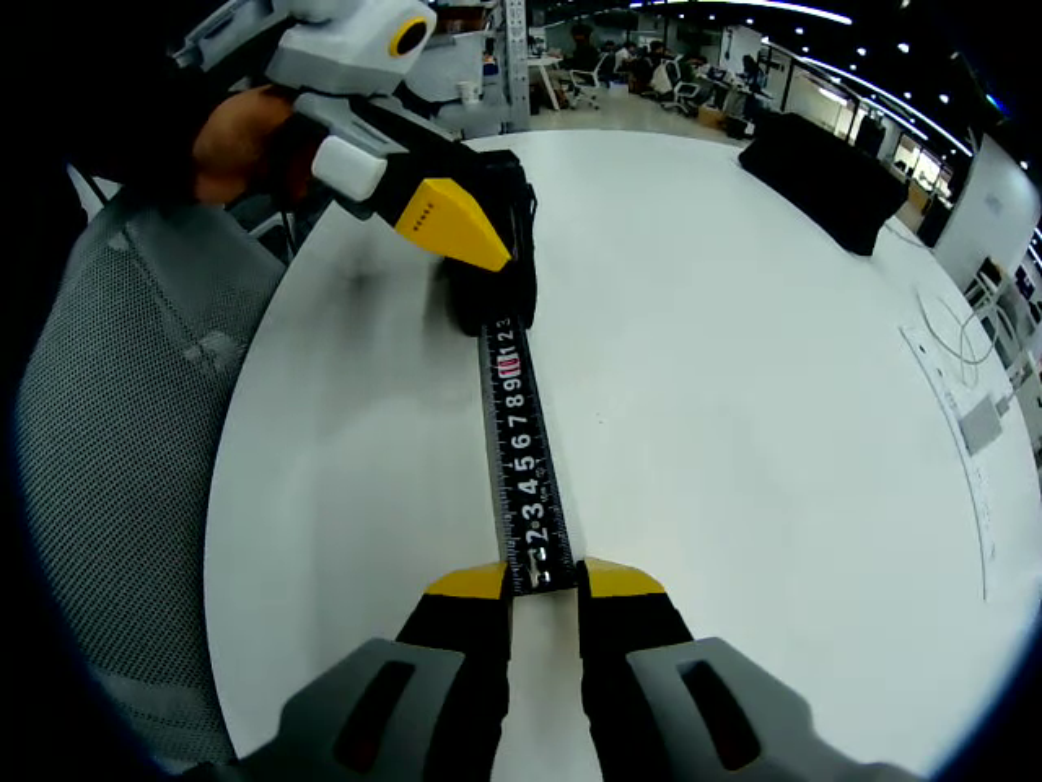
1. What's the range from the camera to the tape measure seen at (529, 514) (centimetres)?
12.0 cm
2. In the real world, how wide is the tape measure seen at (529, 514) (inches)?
0.9 in
